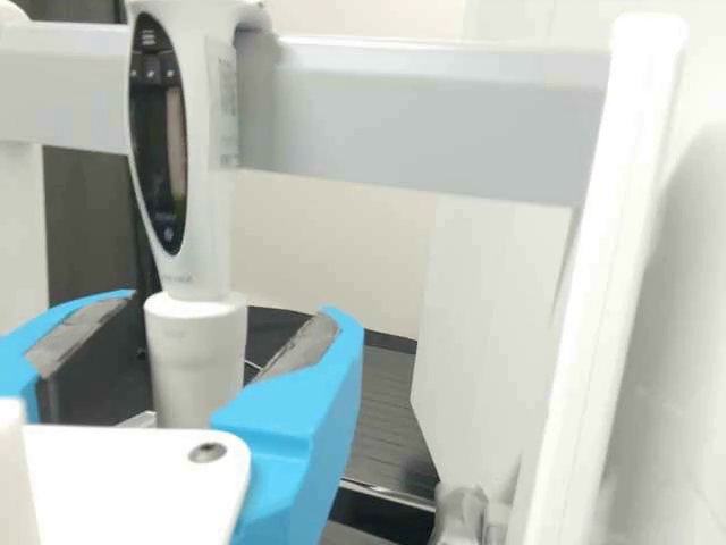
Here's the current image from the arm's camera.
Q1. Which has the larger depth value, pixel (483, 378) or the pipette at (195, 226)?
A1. pixel (483, 378)

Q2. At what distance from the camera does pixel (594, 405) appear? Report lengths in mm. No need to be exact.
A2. 164

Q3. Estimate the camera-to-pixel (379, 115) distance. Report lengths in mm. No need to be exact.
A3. 178

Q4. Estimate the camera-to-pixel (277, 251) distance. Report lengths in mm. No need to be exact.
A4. 1104

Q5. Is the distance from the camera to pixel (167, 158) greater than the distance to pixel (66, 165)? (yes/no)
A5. No.

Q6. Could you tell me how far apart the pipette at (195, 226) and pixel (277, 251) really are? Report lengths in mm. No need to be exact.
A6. 941

